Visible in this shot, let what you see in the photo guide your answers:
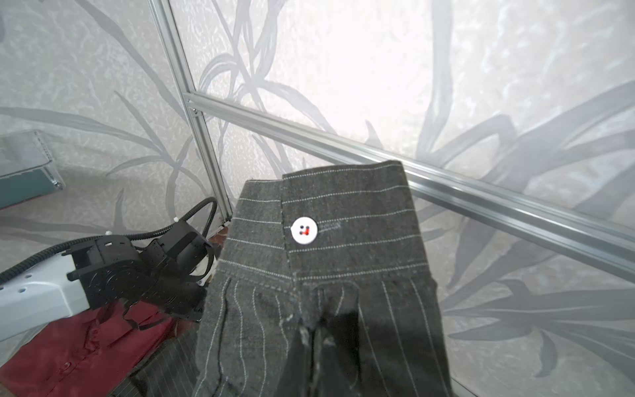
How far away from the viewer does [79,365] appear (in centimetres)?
45.5

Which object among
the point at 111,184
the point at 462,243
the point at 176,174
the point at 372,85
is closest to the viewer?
the point at 372,85

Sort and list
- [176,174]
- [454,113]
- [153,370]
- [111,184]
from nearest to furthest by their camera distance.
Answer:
[454,113], [153,370], [111,184], [176,174]

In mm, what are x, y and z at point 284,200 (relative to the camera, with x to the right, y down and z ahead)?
(-14, 0, 119)

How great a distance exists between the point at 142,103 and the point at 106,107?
0.224ft

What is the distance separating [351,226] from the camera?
4.11 inches

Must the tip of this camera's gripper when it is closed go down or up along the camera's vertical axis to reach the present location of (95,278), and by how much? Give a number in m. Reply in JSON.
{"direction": "down", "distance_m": 0.039}

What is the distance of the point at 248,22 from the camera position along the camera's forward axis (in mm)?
382

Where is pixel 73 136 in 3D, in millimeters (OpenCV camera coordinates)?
(-505, -127, 476)

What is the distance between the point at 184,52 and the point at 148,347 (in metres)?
0.64

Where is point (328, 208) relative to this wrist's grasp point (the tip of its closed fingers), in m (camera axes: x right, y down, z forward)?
(0.010, -0.046, 0.016)

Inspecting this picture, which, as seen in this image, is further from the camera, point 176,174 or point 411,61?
point 176,174

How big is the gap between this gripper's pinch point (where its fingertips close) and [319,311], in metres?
0.01

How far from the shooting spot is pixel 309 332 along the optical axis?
0.08 meters

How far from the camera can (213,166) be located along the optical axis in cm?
72.1

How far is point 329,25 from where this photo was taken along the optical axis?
0.30 metres

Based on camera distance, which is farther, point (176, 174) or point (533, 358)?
point (176, 174)

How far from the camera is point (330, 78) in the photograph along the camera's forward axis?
0.33 metres

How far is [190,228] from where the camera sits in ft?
1.23

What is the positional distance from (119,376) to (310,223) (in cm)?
58.9

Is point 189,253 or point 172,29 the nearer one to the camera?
point 189,253

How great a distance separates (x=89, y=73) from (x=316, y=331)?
660 millimetres

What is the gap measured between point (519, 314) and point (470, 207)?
0.624 feet

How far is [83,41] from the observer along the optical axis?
1.437ft

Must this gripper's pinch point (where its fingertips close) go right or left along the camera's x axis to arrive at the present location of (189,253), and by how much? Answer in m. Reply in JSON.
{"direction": "left", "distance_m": 0.200}

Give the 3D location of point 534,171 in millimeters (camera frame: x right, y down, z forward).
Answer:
(235, -28, 232)

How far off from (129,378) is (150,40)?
0.67 metres
